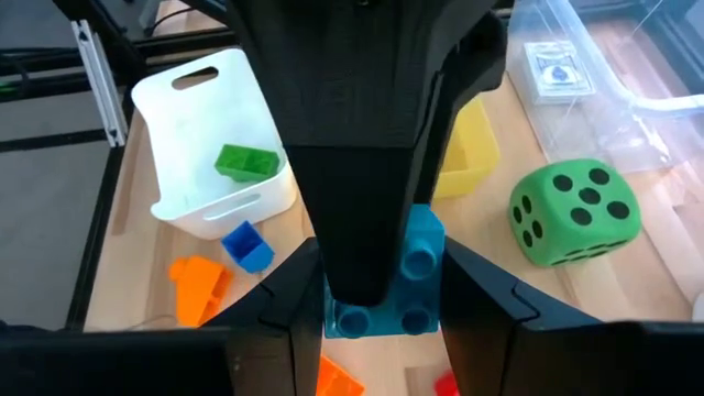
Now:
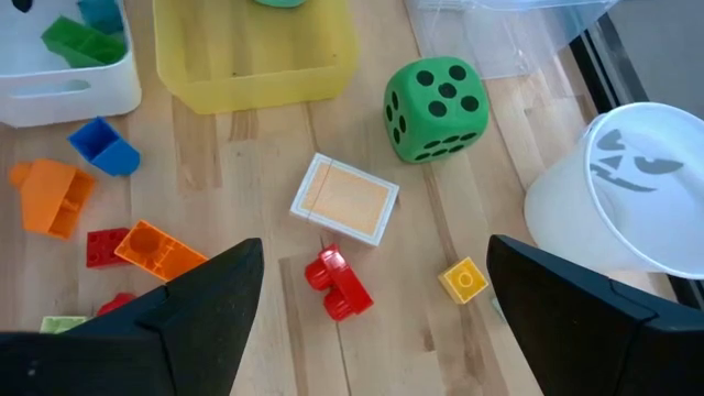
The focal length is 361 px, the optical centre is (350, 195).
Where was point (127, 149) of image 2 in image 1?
[266, 250]
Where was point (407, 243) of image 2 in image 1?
hidden
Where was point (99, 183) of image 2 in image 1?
[236, 278]
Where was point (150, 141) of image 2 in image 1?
[281, 238]
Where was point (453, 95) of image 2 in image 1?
[597, 201]
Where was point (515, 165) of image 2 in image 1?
[671, 272]
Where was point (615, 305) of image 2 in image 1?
on the gripper
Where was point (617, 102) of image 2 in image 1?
out of view
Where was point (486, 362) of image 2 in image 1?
out of view
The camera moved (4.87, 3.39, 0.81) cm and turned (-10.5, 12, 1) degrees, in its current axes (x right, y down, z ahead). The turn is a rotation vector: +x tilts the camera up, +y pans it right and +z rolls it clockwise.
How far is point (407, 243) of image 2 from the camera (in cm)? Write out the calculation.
Same point in image 1: hidden, so can't triangulate
Depth ~ 36.2 cm
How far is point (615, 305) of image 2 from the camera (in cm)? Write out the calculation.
Same point in image 1: it moves with the camera, so can't triangulate
Depth ~ 6.5 cm
